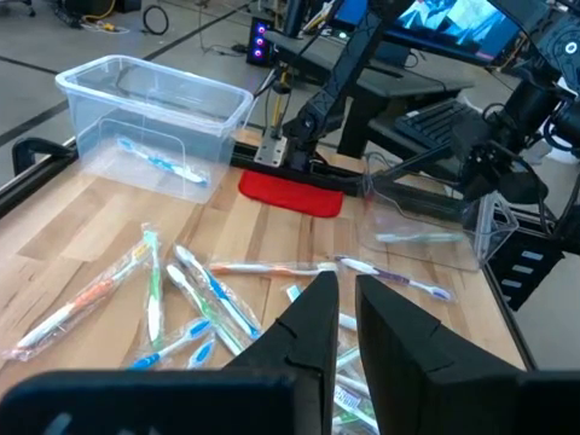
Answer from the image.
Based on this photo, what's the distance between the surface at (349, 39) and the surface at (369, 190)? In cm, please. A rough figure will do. 26 cm.
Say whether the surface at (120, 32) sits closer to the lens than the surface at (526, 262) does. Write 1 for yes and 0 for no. 0
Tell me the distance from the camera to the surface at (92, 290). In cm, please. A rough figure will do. 45 cm.
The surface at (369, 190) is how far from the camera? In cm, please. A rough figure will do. 71 cm.
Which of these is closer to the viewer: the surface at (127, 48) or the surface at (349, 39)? The surface at (349, 39).
